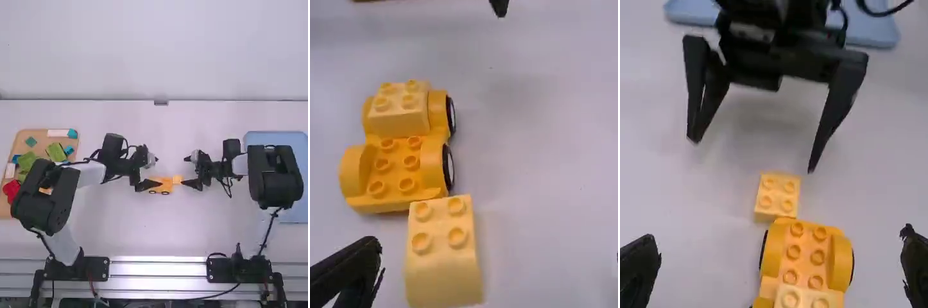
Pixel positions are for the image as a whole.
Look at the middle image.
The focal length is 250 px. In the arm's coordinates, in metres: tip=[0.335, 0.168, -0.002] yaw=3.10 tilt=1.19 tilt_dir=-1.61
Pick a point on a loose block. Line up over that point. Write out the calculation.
Loose block: at (444, 263)
Where the gripper would land: (503, 281)
Gap right in the image ≈ -0.026 m
Gap up in the image ≈ 0.003 m
Image right, in the arm's axes = (cos(yaw), sin(yaw)) = (cos(3.10), sin(3.10)) = (-0.999, 0.042)
Image up, in the arm's axes = (-sin(yaw), cos(yaw)) = (-0.042, -0.999)
Move = gap right · image right + gap up · image up = -0.026 · (-0.999, 0.042) + 0.003 · (-0.042, -0.999) = (0.026, -0.004) m
Goal = tip + move = (0.335, 0.168) + (0.026, -0.004) = (0.361, 0.164) m
Length of the move = √(0.026² + (-0.004)²) = 0.026 m
Lined up to begin with (within 0.02 m)? 0.026 ≥ 0.02, so no
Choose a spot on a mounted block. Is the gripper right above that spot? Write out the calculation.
Mounted block: at (399, 117)
Where the gripper would land: (503, 281)
Gap right in the image ≈ -0.061 m
Gap up in the image ≈ 0.083 m
Image right, in the arm's axes = (cos(yaw), sin(yaw)) = (cos(3.10), sin(3.10)) = (-0.999, 0.042)
Image up, in the arm's axes = (-sin(yaw), cos(yaw)) = (-0.042, -0.999)
Move = gap right · image right + gap up · image up = -0.061 · (-0.999, 0.042) + 0.083 · (-0.042, -0.999) = (0.057, -0.085) m
Goal = tip + move = (0.335, 0.168) + (0.057, -0.085) = (0.392, 0.083) m
Length of the move = √(0.057² + (-0.085)²) = 0.102 m
Lined up (within 0.02 m)? 0.102 ≥ 0.02, so no
